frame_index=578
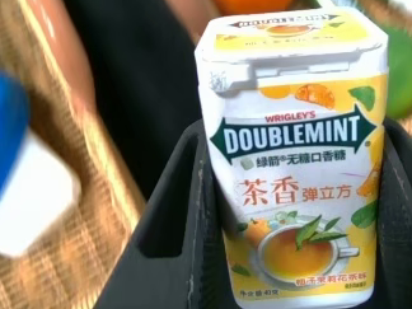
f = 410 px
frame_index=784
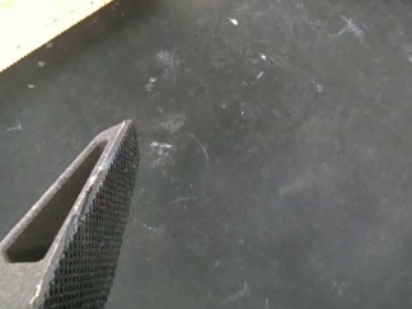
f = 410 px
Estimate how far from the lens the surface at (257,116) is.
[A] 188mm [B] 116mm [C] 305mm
[C] 305mm
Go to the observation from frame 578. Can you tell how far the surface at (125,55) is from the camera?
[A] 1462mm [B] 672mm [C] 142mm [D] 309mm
[D] 309mm
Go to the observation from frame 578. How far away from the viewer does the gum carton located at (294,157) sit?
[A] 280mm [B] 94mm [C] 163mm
[B] 94mm
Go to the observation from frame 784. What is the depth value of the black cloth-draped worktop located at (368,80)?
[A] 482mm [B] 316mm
[B] 316mm
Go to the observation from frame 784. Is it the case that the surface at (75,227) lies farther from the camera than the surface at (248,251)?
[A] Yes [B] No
[B] No
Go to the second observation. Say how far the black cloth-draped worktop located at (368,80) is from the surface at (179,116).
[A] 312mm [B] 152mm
[B] 152mm
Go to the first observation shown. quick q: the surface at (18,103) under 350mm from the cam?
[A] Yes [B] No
[A] Yes
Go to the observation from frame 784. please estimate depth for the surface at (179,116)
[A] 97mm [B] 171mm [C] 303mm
[C] 303mm
